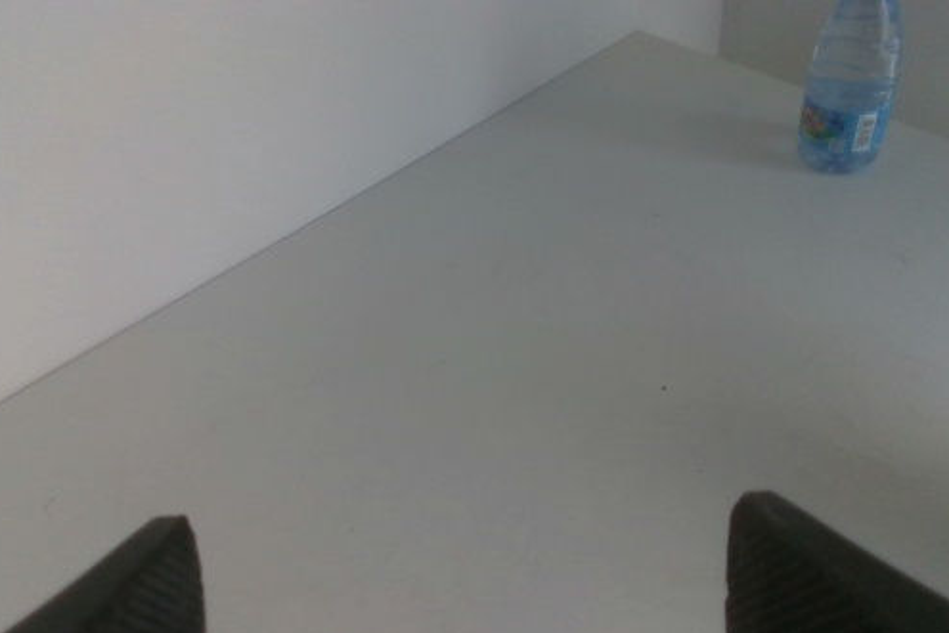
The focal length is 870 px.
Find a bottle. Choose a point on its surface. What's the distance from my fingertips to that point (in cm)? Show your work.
Where the fingertips would meet: at (474, 569), depth ~ 11.9 cm
Bottle: at (852, 75), depth ~ 63.9 cm
Ahead = object depth - fingertip depth = 63.9 - 11.9 = 52.0 cm
Right of the fingertips ~ 29.4 cm
Down from the fingertips ~ -22.8 cm
Distance = sqrt(ahead**2 + right**2 + down**2) = sqrt(52.0**2 + 29.4**2 + (-22.8)**2) = 63.9 cm
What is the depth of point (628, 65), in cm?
87.2
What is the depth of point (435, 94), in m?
0.783
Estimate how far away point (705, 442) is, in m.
0.538
